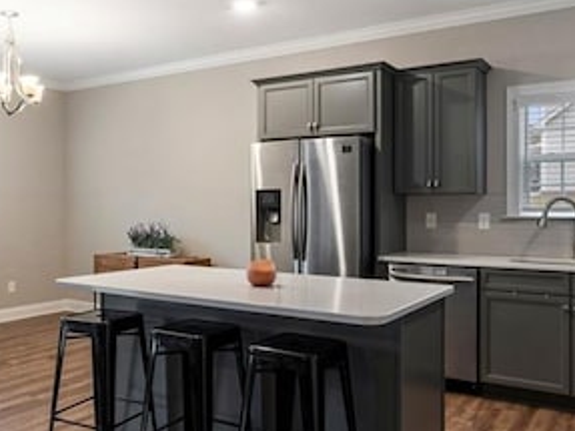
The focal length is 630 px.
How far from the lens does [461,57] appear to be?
16.2 feet

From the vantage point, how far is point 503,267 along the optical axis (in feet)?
13.8

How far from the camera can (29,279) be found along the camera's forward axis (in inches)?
272

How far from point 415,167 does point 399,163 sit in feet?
0.43

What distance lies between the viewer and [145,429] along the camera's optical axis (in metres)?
2.84

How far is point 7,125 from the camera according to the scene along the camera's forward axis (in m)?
6.63

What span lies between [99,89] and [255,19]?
111 inches

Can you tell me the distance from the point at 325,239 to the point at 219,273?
1389 mm

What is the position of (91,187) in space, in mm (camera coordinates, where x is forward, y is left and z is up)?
(7112, 2275, 327)

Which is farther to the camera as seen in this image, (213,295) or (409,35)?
(409,35)

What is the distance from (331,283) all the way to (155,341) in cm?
90

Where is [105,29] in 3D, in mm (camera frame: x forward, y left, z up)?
(5092, 1521, 1547)

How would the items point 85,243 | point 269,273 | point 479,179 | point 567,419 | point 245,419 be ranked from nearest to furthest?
point 245,419 → point 269,273 → point 567,419 → point 479,179 → point 85,243

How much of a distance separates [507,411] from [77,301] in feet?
16.4

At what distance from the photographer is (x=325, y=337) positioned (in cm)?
264

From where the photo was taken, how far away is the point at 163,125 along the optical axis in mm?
6571

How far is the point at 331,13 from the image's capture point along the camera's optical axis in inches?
192

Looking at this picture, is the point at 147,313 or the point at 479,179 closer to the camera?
the point at 147,313

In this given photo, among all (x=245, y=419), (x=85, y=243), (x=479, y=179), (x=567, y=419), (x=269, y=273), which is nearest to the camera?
(x=245, y=419)

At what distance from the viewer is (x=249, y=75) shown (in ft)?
19.8

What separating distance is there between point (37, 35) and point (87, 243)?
8.86 ft

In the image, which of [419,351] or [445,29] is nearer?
[419,351]

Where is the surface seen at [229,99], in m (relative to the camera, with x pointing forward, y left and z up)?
(6.13, 0.58, 1.14)
